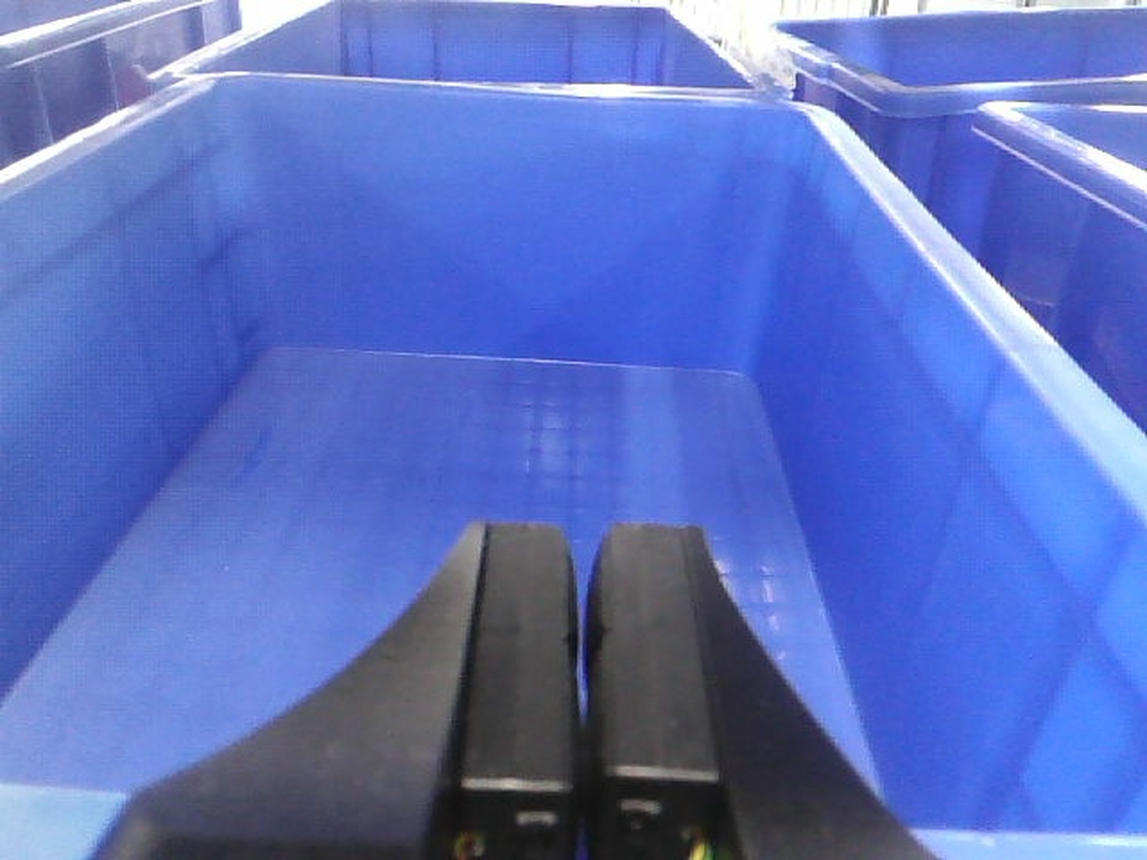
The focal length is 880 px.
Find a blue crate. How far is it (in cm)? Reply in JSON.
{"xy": [407, 40], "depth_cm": 91.0}
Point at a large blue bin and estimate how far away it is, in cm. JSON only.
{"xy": [325, 323], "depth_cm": 52.0}
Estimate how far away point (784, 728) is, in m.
0.076
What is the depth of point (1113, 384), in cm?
39.3
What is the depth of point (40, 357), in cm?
32.0
